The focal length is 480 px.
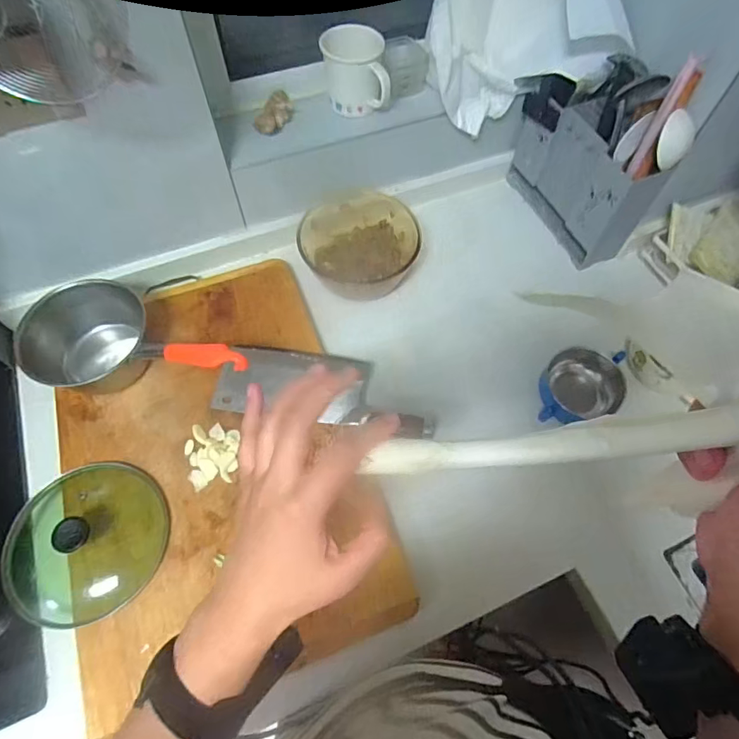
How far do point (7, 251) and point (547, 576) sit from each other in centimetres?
86.6

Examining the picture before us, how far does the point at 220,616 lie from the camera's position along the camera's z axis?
271 mm

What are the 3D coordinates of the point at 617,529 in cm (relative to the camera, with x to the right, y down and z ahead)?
(29.5, 19.0, 56.6)

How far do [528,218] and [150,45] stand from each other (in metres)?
0.647

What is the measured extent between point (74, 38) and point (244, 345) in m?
0.387

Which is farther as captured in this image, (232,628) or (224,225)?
(224,225)

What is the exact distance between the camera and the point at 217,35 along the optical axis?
0.655 meters

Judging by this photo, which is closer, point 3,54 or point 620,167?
point 3,54

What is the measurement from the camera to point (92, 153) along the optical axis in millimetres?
624

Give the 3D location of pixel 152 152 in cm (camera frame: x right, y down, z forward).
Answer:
(-28.8, -28.8, 63.7)

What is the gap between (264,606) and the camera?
26.8 cm

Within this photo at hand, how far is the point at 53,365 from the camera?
2.181 feet

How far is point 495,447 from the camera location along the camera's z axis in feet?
0.822

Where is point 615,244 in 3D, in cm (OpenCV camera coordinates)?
(40.0, -20.4, 77.2)

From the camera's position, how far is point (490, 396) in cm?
69.0

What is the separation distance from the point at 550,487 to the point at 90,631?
21.72 inches

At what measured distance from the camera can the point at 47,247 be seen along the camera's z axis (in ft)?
2.396

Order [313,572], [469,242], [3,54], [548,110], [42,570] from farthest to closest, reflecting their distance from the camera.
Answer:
[469,242], [548,110], [42,570], [3,54], [313,572]

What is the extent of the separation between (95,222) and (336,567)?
675 mm

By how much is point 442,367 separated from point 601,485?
0.265 meters

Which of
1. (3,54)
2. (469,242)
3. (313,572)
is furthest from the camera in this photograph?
(469,242)

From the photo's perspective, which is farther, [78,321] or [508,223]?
[508,223]

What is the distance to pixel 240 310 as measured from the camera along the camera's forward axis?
0.737 metres
